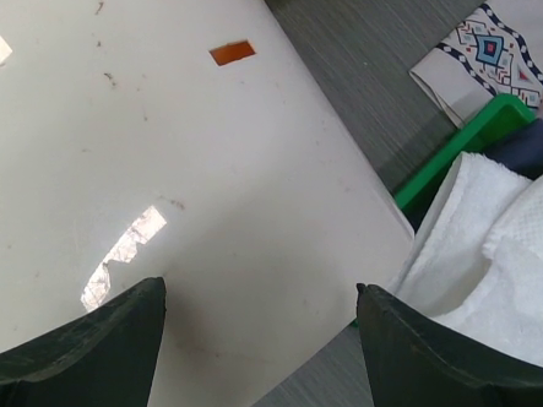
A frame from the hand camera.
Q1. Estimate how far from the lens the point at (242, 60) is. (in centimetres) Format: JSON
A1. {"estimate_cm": 17.0}

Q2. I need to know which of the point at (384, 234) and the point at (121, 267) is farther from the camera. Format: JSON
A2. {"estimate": "point at (384, 234)"}

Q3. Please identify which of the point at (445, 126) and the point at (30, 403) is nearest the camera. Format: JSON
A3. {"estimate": "point at (30, 403)"}

